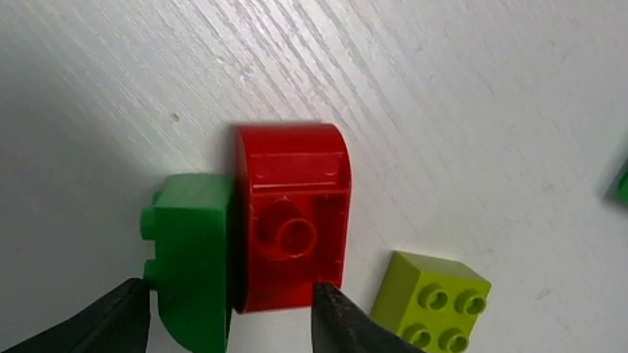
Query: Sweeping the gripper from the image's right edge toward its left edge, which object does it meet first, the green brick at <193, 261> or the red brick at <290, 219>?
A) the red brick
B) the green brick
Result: A) the red brick
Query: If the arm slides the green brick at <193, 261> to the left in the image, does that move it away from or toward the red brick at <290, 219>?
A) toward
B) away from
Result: B) away from
